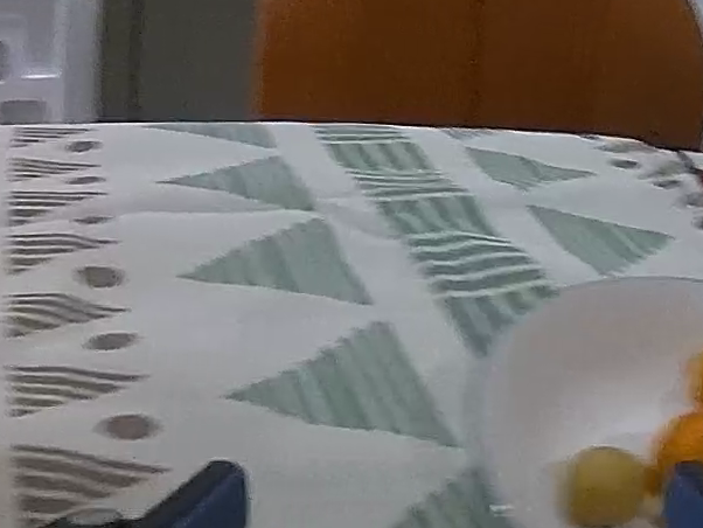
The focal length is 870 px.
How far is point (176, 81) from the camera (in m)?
1.669
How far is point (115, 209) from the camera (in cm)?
39.4
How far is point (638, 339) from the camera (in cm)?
33.3
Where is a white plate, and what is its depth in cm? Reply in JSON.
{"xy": [587, 373], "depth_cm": 31.3}
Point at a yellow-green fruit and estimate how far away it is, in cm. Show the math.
Position in the image: (607, 483)
Endpoints: (564, 487), (645, 487)
Span in pixels = 645 - 564 = 81 px
Physical span ≈ 2.6 cm
Depth = focal length × physical span / span in pixels = 870 × 2.6 / 81 = 27.9 cm
